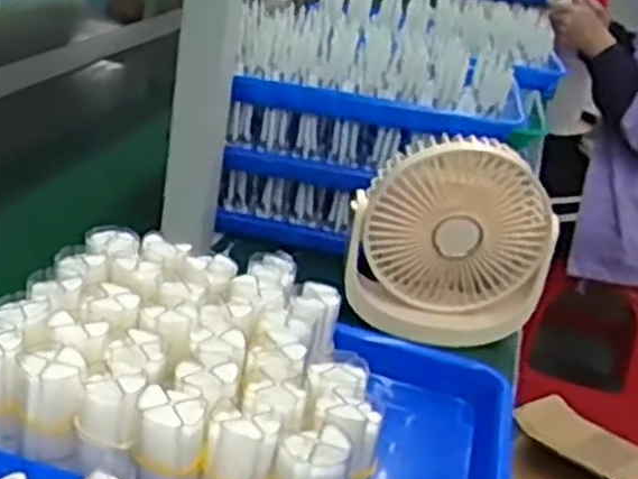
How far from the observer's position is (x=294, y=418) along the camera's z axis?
0.467m

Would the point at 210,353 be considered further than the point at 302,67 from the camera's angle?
No

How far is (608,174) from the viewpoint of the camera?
1.598 m

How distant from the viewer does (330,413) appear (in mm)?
461

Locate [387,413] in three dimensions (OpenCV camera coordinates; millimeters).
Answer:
(50, 131, 661)

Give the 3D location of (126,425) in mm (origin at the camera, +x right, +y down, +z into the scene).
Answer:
(-102, 98, 449)

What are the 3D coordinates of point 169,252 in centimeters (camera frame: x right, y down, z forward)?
(-10.5, 1.0, 60.2)

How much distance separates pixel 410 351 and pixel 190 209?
0.248 m

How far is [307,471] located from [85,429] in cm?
12.4

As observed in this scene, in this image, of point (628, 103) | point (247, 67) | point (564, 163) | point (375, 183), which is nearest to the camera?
point (375, 183)

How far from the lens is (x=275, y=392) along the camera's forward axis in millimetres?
470

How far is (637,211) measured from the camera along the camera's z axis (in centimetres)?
163.6

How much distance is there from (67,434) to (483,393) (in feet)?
0.981

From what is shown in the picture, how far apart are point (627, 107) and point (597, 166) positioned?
4.91 inches

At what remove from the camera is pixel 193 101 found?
745mm

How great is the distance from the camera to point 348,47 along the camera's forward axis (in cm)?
86.9

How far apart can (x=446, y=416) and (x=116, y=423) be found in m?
0.276

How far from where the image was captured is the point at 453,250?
0.706m

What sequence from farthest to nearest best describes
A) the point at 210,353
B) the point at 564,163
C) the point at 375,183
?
the point at 564,163
the point at 375,183
the point at 210,353

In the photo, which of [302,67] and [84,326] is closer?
[84,326]

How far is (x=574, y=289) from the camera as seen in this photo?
175.7 cm

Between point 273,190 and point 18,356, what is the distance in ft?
1.494

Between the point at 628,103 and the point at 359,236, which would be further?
the point at 628,103
